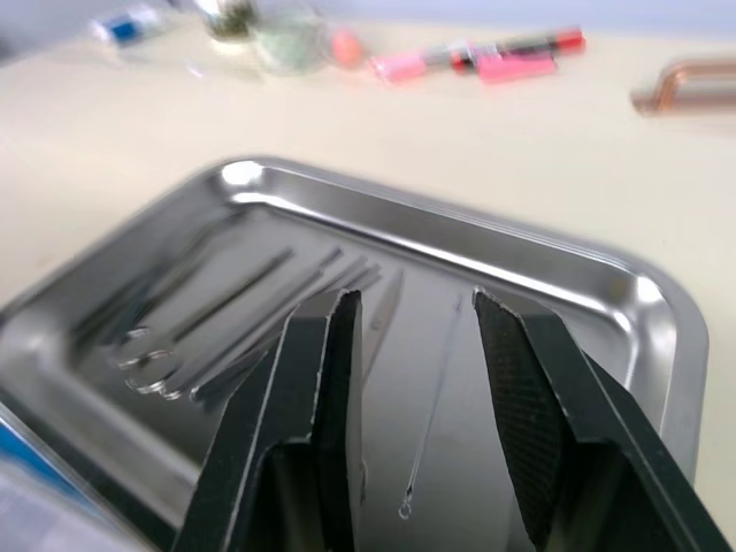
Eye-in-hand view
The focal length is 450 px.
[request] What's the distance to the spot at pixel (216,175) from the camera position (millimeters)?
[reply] ~309mm
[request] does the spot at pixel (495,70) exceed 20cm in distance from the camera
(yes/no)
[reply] yes
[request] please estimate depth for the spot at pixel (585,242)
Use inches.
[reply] ~8.4in
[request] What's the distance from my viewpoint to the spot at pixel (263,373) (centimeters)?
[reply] ~6.4cm
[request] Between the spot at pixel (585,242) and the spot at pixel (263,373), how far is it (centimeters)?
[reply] ~19.2cm
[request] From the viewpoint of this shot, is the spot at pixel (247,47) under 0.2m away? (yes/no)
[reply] no
